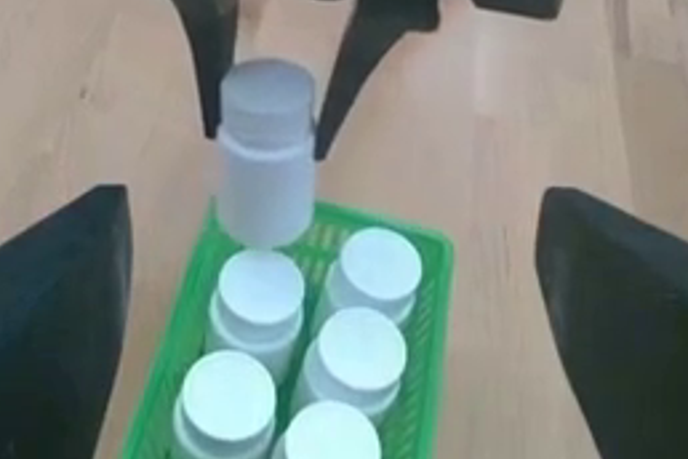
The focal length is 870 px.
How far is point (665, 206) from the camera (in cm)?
49.9
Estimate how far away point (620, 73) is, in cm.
56.9
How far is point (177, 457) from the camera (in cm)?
33.2
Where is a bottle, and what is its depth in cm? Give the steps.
Position in the image: (265, 137)
Opposite edges: (222, 153), (313, 153)
Apparent size = 313 - 222 = 91 px
Physical size ≈ 3.5 cm
Distance = focal length * physical size / apparent size = 870 * 3.5 / 91 = 33.5 cm
